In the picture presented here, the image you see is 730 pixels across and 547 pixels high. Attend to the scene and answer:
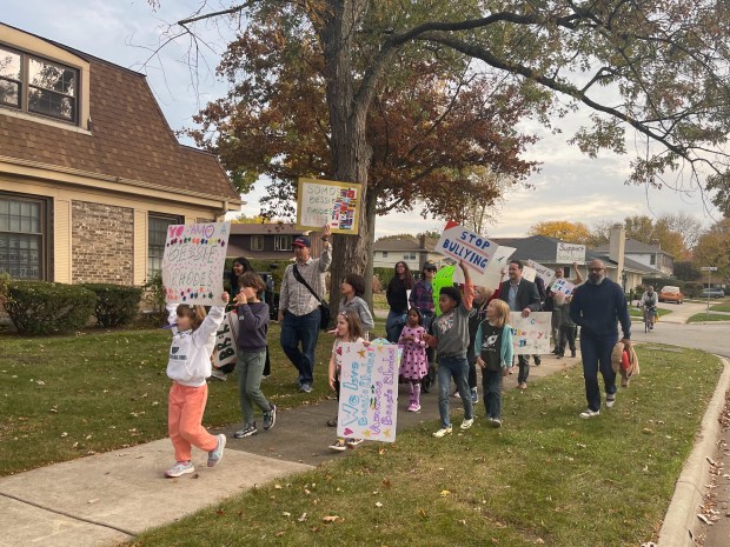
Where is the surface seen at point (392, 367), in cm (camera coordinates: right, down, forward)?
(27, 90, 585)

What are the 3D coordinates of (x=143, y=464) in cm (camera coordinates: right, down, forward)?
(-194, 167, 533)

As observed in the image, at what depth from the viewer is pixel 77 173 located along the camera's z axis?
1361 centimetres

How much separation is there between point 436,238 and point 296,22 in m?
67.0

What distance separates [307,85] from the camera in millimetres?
19000

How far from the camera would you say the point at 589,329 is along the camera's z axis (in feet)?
25.6

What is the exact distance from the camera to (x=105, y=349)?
1024 centimetres

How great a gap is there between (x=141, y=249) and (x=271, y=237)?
38.0 m

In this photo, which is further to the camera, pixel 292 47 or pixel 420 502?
pixel 292 47

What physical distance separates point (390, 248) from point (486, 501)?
73.0m

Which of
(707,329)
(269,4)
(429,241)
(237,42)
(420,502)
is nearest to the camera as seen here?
(420,502)

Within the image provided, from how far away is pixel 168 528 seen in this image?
3924mm

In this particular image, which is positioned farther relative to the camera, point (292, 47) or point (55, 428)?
point (292, 47)

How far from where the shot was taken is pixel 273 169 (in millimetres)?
21172

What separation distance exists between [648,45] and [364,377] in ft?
27.8

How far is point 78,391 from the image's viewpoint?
25.5 feet

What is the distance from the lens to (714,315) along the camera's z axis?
37.9 m

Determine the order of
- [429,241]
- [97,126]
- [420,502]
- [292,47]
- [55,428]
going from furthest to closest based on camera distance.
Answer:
[429,241], [97,126], [292,47], [55,428], [420,502]

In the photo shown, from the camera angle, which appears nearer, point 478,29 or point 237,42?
point 478,29

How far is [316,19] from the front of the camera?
917cm

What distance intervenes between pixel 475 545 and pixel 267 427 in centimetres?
313

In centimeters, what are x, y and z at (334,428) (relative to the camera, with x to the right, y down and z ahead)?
(-33, 170, 668)

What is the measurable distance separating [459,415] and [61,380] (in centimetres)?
526
